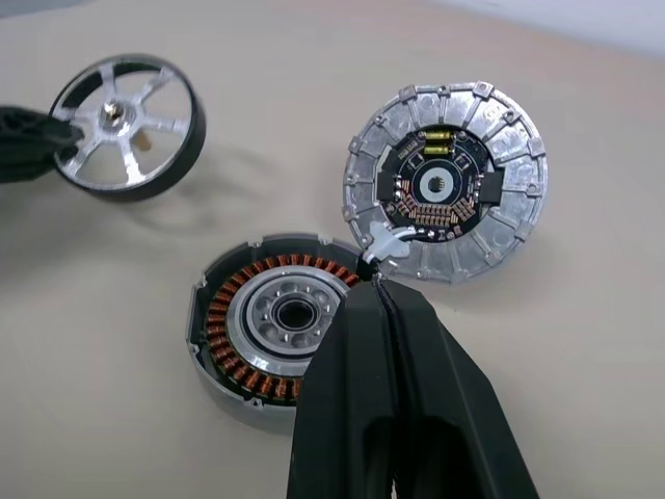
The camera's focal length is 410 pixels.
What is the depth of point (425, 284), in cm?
22.4
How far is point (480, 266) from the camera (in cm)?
18.1
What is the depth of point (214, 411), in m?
0.172
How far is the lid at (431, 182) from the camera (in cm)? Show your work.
True size ≈ 9.0 cm
Opposite edges: (344, 182), (547, 182)
Apparent size = 547 − 344 = 203 px
Distance = focal length × true size / apparent size = 410 × 9.0 / 203 = 18.2 cm
